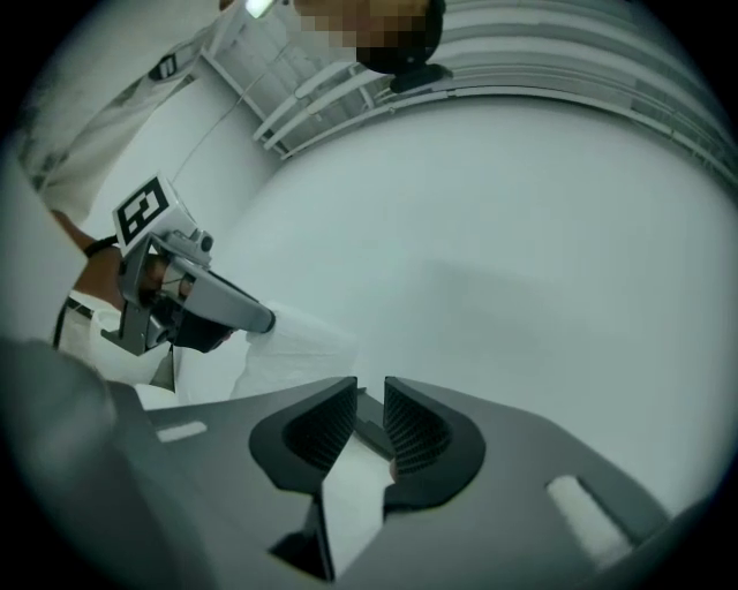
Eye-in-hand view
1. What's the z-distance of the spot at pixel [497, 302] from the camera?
Somewhere near 24.7 cm.
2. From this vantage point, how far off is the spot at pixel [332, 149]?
103.8 cm from the camera.
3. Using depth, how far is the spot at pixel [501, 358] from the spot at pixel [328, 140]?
About 199.4 cm apart.
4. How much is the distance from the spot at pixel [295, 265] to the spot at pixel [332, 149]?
My estimate is 108.6 cm.
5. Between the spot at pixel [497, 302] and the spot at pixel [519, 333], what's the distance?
I get 6.0 cm.
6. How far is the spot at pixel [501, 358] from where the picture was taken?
It's roughly 21.3 cm from the lens.
